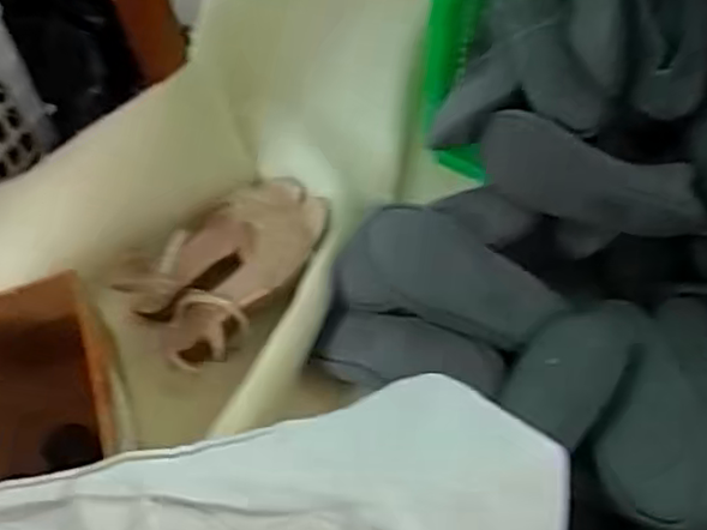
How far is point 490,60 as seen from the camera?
32.65 inches

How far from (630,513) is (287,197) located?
1.734 ft

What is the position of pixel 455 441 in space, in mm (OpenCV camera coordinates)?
(53, 92, 397)

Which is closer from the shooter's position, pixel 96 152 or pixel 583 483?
pixel 583 483

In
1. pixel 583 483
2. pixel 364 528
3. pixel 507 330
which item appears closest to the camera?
pixel 364 528

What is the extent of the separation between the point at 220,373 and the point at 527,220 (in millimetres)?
388

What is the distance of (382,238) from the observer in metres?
0.848

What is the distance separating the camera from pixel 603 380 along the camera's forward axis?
2.375 feet

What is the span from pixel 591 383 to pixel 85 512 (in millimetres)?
498

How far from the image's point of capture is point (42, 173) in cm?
90.2

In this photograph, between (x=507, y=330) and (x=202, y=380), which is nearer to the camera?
(x=507, y=330)

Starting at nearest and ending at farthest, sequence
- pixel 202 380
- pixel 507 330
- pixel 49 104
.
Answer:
pixel 507 330, pixel 202 380, pixel 49 104

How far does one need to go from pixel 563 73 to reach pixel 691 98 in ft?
0.431

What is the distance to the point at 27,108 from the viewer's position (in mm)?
995

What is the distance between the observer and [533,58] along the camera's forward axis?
0.827 meters

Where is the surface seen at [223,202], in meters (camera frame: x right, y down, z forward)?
(-0.158, -0.077, 0.940)

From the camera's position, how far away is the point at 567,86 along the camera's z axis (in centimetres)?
82.7

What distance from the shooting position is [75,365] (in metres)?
0.832

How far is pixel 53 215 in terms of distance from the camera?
3.037ft

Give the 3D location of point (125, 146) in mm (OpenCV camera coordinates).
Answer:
(-266, -138, 899)

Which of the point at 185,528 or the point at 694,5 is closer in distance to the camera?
the point at 185,528

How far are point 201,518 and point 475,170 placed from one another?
75.6 cm

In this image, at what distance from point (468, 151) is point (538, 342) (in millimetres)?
360
